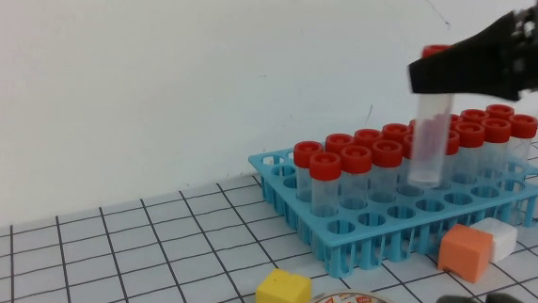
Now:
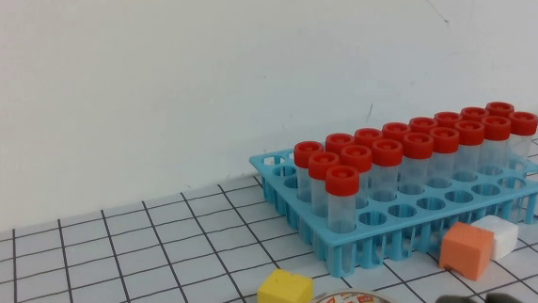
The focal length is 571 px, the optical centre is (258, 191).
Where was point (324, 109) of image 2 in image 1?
[323, 109]
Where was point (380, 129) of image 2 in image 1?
[380, 130]
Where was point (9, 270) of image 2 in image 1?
[7, 266]
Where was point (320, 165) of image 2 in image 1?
[320, 165]
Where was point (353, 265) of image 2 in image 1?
[351, 266]
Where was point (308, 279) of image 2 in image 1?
[306, 279]
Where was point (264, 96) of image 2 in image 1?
[264, 95]
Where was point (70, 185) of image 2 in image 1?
[68, 182]
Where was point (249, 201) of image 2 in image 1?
[248, 201]
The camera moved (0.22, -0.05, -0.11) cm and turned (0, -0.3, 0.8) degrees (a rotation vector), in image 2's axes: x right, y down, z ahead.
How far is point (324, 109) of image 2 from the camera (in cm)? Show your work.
In image 1: (323, 109)
Lens distortion: small
With the camera's turn undone = (323, 109) rotated by (0, 0.3, -0.8) degrees = (325, 108)
Disparity in x = 325 - 324 = 1 px, too small to triangulate
Depth ≈ 74.1 cm
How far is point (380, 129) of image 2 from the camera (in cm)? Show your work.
In image 1: (380, 130)
Lens distortion: small
With the camera's turn undone = (380, 130) rotated by (0, 0.3, -0.8) degrees = (382, 128)
Disparity in x = 382 - 380 = 2 px, too small to triangulate
Depth ≈ 79.3 cm
